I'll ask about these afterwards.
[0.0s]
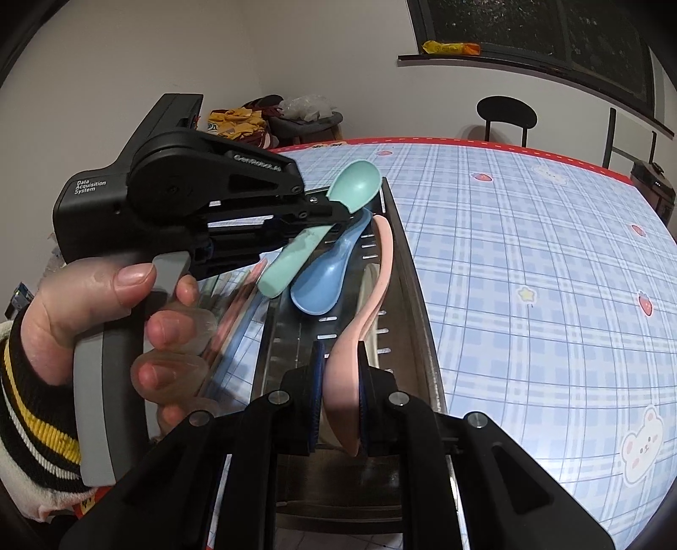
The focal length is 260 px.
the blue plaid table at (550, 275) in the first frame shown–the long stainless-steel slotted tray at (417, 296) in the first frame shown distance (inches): 5.7
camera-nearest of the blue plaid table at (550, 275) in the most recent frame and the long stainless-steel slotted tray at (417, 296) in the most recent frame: long stainless-steel slotted tray
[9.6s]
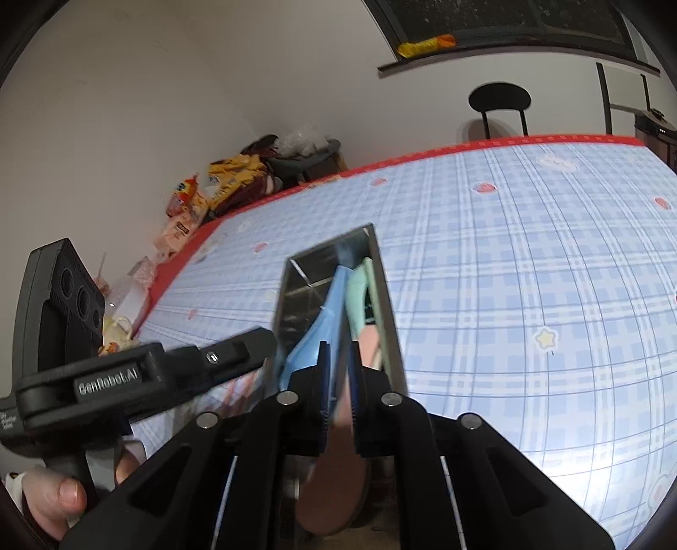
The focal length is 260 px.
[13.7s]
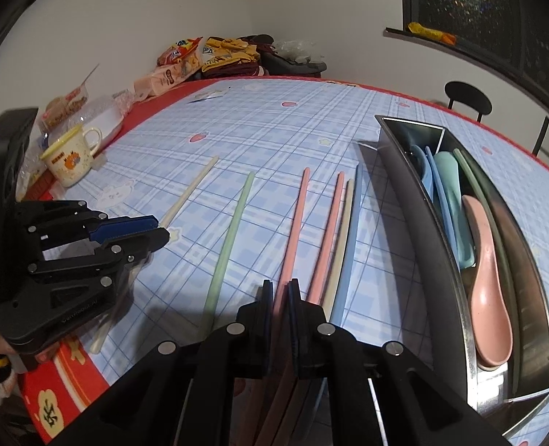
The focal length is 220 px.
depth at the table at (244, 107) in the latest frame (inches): 13.7
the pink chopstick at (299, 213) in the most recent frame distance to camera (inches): 6.8
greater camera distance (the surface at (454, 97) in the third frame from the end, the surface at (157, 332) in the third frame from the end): surface at (454, 97) in the third frame from the end
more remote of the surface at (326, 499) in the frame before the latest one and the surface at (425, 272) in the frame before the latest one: surface at (425, 272) in the frame before the latest one
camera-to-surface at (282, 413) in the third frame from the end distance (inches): 2.9
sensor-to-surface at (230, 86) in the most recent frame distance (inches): 18.9
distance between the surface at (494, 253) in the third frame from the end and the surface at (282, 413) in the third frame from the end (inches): 8.6
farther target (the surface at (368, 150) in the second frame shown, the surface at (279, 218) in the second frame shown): surface at (368, 150) in the second frame shown
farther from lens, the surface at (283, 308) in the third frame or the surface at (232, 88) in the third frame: surface at (232, 88) in the third frame
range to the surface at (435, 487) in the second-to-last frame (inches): 1.7
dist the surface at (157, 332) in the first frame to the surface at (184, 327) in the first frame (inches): 0.5
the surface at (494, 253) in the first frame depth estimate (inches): 8.1
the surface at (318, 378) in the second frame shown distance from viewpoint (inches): 3.6
